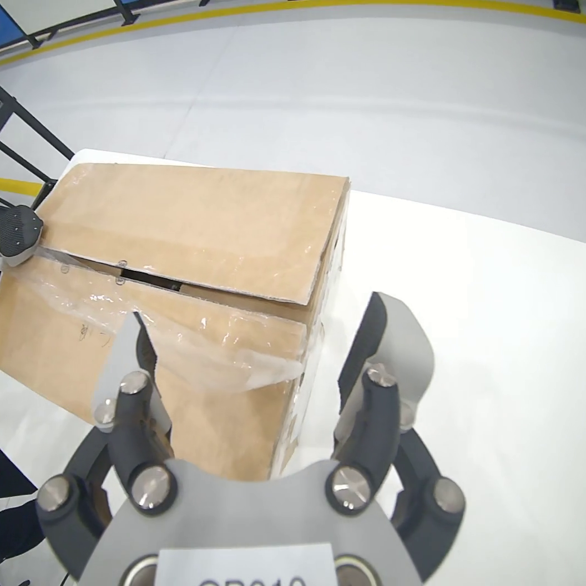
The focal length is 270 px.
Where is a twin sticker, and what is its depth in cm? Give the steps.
Position in the image: (244, 563)
Edges: (157, 564), (334, 564)
Size in the image = 334 - 157 = 177 px
Physical size: about 3.2 cm
Depth = focal length * physical size / size in the image = 270 * 3.2 / 177 = 4.9 cm
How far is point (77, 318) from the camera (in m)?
0.233
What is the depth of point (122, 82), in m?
1.743
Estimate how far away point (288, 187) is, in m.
0.221
